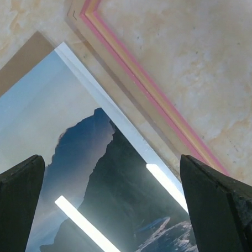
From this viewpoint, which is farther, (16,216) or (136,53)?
(136,53)

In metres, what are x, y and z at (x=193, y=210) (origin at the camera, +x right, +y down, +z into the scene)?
(0.035, 0.044, 0.125)

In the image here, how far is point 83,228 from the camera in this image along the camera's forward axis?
0.292 m

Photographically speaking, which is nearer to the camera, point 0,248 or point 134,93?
point 0,248

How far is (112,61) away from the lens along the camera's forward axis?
0.940ft

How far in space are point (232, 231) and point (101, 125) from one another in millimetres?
216

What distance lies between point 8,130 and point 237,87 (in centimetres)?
28.1

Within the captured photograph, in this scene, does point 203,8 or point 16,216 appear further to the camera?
point 203,8

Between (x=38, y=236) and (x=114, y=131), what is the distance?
0.541 ft

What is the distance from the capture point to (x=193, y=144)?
0.289m

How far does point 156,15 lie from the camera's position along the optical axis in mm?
284

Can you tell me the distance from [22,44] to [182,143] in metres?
0.229

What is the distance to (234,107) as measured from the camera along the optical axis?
0.287 m

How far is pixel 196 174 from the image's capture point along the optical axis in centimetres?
12.2

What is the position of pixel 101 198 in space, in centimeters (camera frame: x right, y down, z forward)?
(-3.0, 8.9, 29.1)

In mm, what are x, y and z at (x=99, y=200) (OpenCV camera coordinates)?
(-33, 92, 291)

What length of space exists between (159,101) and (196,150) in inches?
2.89

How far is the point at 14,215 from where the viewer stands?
10.0cm

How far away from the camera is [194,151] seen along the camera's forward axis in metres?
0.290

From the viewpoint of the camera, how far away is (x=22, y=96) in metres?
0.288

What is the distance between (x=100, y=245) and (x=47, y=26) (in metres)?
0.277
